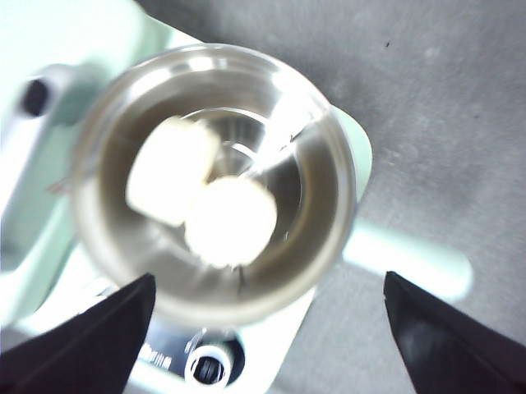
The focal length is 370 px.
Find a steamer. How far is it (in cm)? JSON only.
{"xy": [216, 182], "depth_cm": 21.2}
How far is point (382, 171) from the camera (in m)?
0.335
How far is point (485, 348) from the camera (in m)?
0.076
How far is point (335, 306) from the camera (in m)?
0.338
